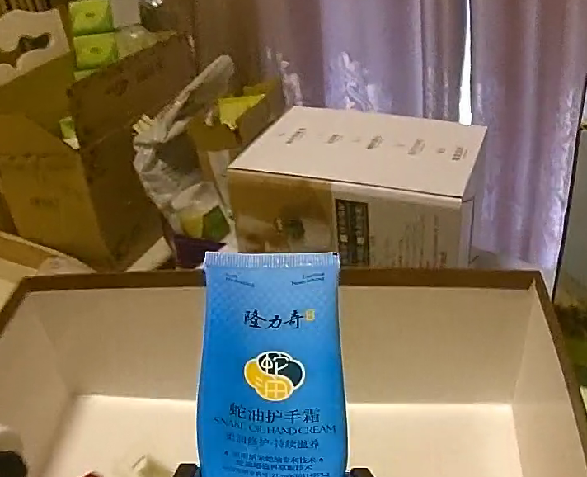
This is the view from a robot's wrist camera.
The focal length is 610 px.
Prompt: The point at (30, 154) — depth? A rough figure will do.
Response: Close to 110 centimetres.

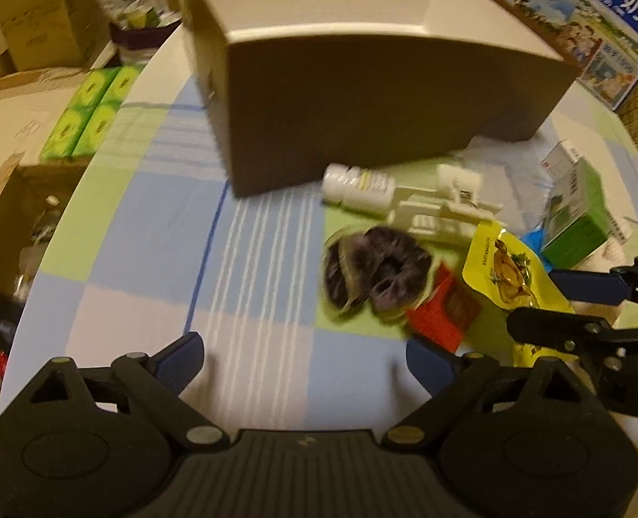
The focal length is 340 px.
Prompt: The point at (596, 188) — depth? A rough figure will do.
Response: Close to 22 centimetres.

